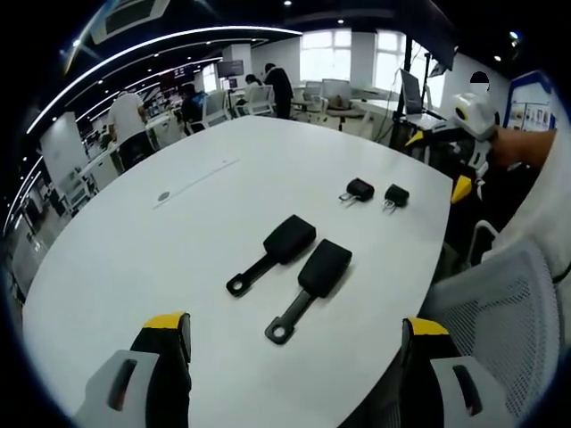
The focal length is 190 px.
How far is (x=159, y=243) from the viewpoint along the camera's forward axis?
0.296 meters

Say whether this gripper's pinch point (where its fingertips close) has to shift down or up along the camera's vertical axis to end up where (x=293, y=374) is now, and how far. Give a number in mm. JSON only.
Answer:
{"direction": "down", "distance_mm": 109}

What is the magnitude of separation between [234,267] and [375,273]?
0.699 feet

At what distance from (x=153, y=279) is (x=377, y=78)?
4679 mm

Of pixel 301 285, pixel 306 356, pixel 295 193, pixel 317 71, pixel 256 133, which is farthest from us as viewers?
pixel 317 71

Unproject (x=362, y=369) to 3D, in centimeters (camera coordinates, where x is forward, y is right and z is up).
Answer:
(16.7, 8.4, -16.9)

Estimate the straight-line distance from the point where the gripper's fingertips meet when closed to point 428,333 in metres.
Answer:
0.083

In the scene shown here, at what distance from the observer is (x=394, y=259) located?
27.7 centimetres

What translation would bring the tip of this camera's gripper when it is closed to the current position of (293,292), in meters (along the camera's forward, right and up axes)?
(0.129, -0.001, -0.030)

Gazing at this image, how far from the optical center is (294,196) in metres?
0.387

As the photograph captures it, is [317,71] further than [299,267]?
Yes

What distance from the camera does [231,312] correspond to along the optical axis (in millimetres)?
221

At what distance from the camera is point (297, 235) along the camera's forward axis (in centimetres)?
28.4

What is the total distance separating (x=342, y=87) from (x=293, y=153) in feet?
9.478

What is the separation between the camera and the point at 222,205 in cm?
36.7

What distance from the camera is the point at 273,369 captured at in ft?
0.564

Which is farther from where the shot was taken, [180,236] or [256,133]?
[256,133]

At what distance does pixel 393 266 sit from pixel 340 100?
3.162m

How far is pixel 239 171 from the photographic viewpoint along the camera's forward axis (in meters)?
0.465

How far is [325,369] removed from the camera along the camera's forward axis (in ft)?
0.563

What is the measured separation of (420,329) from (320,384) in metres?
0.153

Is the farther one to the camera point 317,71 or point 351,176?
point 317,71

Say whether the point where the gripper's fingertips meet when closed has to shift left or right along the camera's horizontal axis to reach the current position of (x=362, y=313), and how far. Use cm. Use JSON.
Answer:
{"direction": "right", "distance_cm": 8.9}

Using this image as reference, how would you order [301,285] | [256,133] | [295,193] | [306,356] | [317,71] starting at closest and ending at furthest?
[306,356] < [301,285] < [295,193] < [256,133] < [317,71]

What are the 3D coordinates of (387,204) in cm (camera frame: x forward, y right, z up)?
(37.5, 20.8, 5.0)

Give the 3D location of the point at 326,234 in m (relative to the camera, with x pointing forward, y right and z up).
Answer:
(0.316, 0.059, -0.011)

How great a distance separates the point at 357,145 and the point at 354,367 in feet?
2.146
